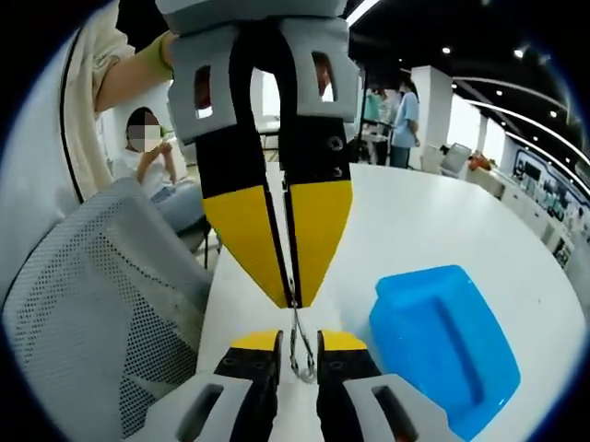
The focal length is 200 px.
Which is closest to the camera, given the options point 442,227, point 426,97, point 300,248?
point 300,248

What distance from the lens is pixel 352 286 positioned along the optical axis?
0.705 ft

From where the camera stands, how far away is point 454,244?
0.281m

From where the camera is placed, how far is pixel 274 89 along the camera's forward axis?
3.058 meters

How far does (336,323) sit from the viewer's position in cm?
17.7

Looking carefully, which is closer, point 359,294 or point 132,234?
point 132,234

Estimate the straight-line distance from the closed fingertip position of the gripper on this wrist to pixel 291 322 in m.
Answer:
0.057

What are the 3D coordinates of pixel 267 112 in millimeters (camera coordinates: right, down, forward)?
(-595, -2479, 3348)

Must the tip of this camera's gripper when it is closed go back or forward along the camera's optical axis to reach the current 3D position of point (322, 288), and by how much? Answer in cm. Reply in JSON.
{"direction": "forward", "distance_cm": 8.7}

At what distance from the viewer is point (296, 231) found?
6.5 cm

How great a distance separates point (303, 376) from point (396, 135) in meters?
1.982

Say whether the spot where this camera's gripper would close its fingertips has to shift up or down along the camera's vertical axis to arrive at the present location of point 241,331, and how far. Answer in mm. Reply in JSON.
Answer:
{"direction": "down", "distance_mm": 31}

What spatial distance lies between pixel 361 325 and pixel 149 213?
24.2 cm

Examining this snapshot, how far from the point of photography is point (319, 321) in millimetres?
179

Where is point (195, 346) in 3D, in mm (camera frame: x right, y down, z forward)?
(-103, 114, 155)

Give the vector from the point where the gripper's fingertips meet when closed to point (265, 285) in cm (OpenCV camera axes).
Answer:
(-1.6, -4.3, -5.7)

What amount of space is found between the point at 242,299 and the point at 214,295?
34 millimetres

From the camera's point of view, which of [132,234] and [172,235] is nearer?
[132,234]

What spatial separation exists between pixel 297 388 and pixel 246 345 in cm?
9.2

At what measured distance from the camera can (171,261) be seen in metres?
0.170

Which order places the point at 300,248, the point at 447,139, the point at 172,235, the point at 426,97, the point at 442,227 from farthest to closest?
1. the point at 447,139
2. the point at 426,97
3. the point at 442,227
4. the point at 172,235
5. the point at 300,248

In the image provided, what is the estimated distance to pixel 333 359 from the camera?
69 millimetres

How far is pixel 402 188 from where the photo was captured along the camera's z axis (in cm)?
48.1

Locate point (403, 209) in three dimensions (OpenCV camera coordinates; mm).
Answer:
(230, -56, 376)

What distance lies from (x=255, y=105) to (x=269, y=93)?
376mm

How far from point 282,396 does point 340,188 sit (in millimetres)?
158

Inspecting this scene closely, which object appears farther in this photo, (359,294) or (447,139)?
(447,139)
